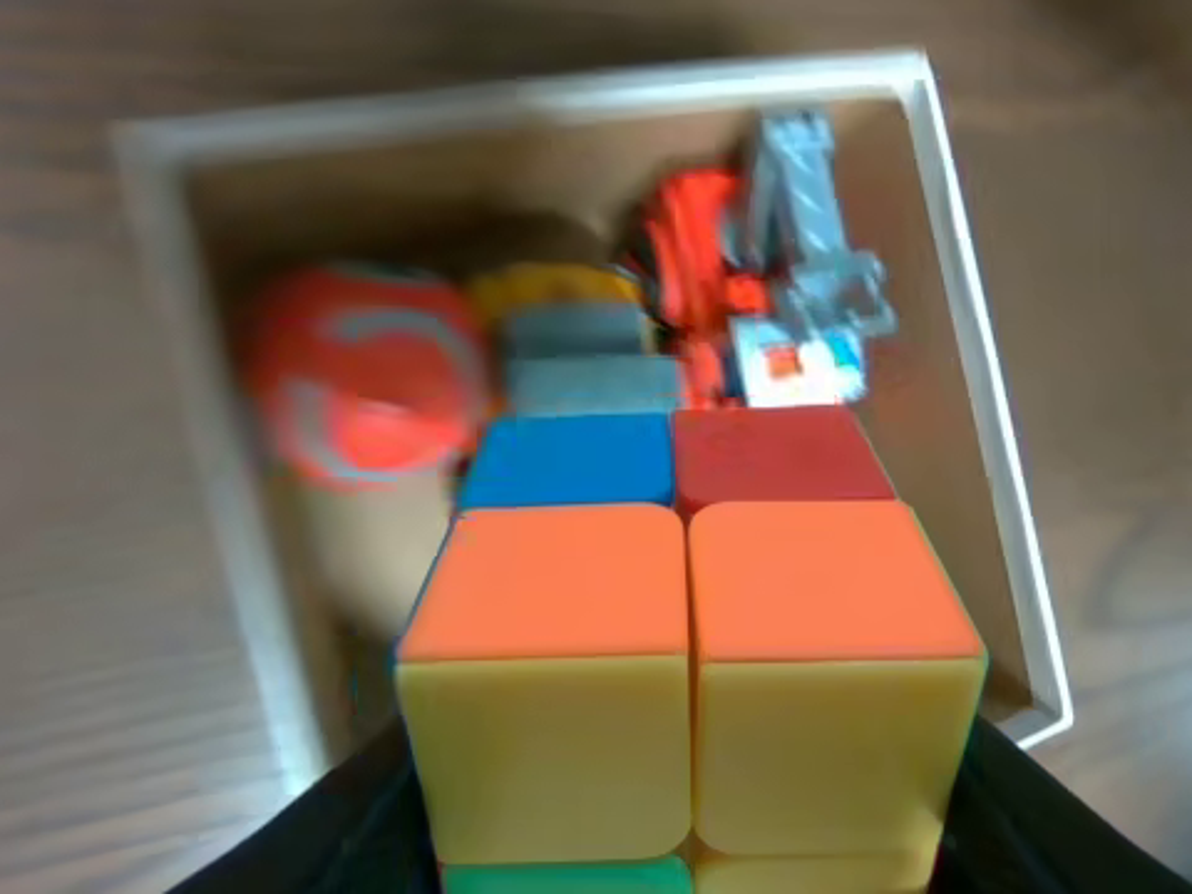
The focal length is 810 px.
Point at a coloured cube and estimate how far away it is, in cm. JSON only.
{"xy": [756, 455], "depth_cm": 9.5}
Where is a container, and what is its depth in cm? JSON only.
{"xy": [386, 177], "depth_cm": 20.4}
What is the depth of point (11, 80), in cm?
22.9
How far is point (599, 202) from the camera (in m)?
0.253
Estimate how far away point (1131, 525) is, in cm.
36.8
